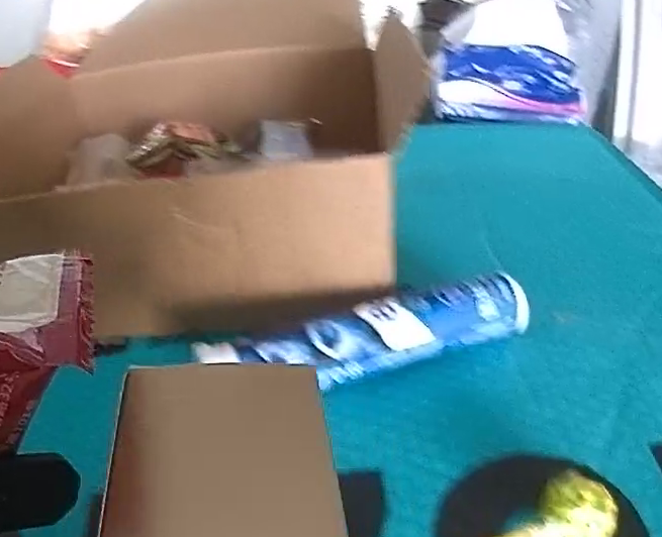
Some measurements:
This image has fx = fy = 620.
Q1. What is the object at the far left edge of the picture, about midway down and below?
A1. It is a dark red packet with a pale panel on it.

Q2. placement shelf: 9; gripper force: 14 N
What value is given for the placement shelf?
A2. Shelf 9

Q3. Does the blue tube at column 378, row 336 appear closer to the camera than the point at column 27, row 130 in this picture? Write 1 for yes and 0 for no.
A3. 1

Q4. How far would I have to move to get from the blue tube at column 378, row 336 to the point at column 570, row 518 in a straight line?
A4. 10.4 cm

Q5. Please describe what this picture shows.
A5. The picture shows a somewhat blurry view of a teal-covered table holding an open cardboard box with items inside, a smaller brown box, a blue cylindrical tube, a red packet and a shiny yellow item.

